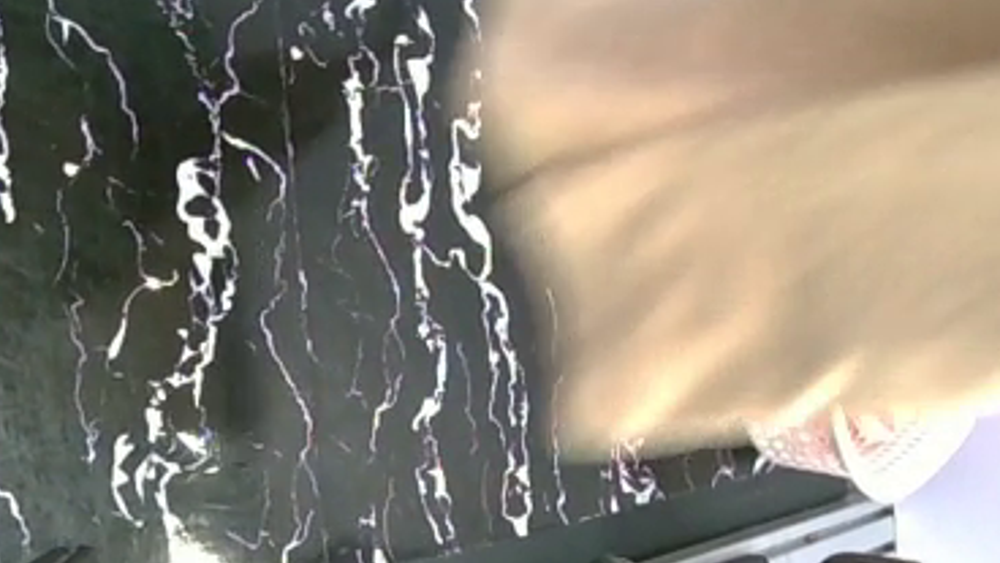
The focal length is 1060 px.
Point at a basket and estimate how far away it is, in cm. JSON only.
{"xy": [889, 452], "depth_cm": 75.4}
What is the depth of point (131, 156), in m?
0.454
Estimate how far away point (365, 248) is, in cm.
53.5
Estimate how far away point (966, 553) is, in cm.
85.3
